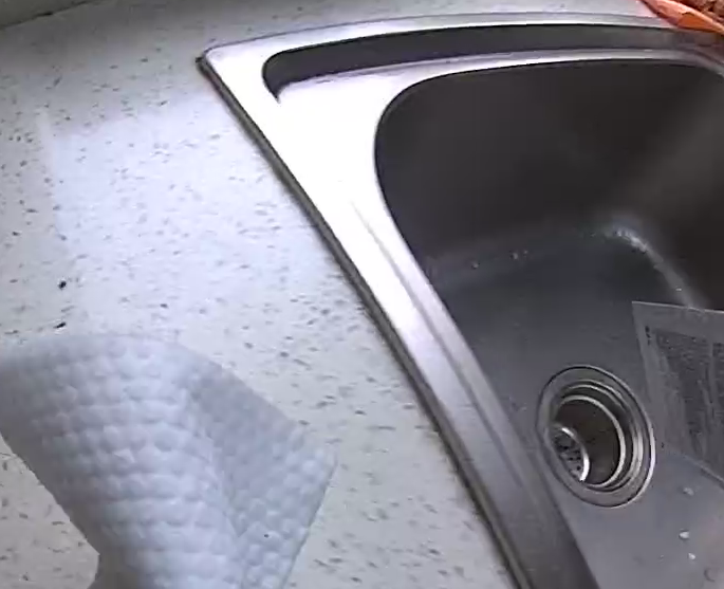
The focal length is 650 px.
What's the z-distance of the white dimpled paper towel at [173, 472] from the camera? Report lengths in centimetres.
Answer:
9.2 cm.
